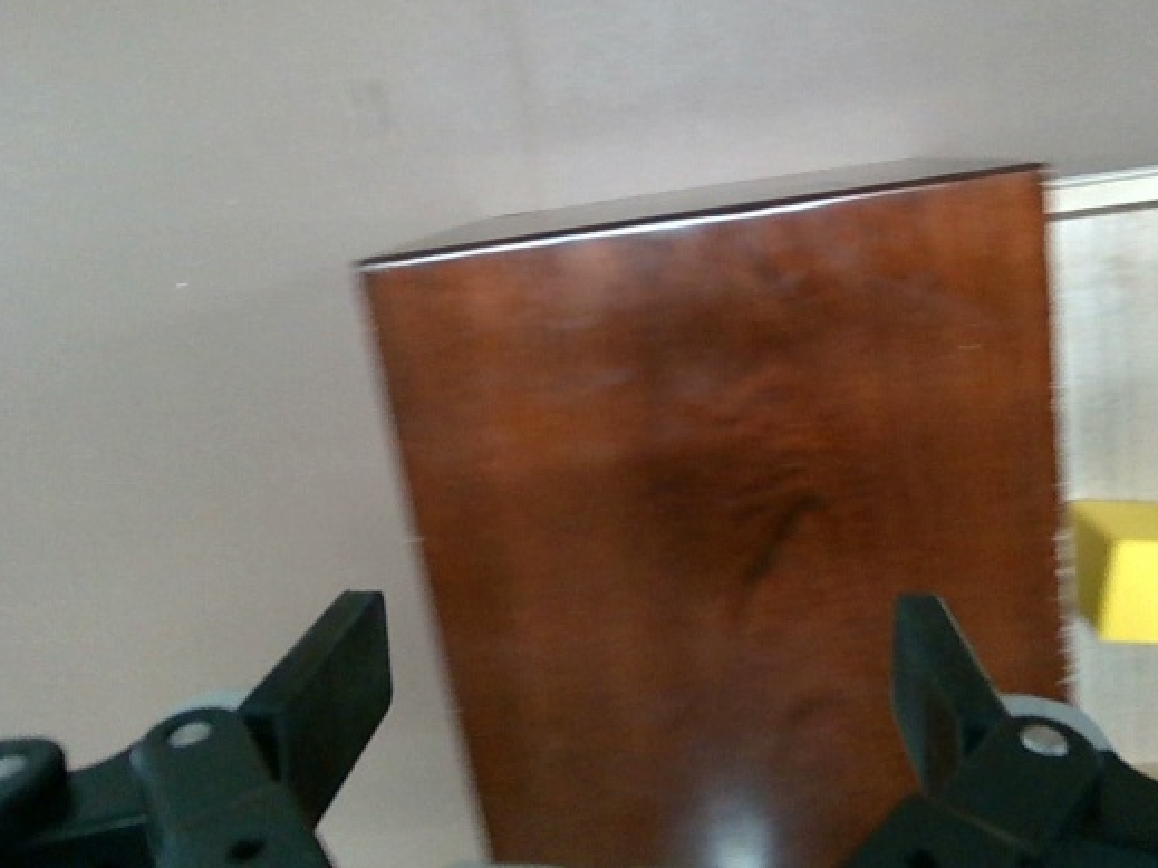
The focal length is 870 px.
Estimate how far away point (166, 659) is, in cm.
60.4
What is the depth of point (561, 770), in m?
0.365
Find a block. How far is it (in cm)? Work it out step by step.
Position in the image: (1145, 572)
Edges: (1146, 500), (1146, 645)
Size in pixels = 645 - 500 = 145 px
True size ~ 6.7 cm
Distance = focal length * true size / size in pixels = 870 * 6.7 / 145 = 40.2 cm
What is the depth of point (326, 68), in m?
0.512
